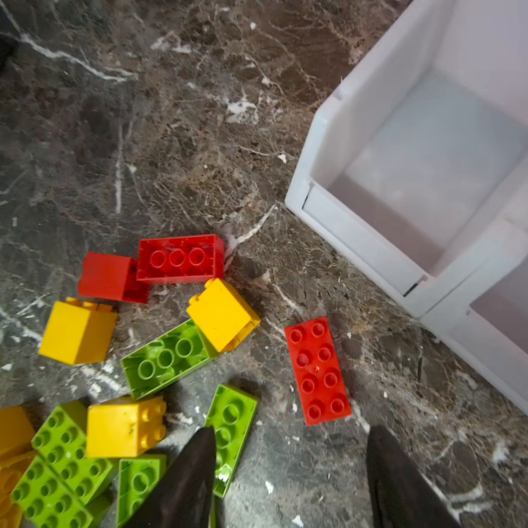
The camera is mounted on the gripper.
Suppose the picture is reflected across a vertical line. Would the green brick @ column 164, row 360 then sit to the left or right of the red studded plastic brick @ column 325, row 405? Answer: right
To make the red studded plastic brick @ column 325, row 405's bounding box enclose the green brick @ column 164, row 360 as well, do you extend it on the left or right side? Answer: left
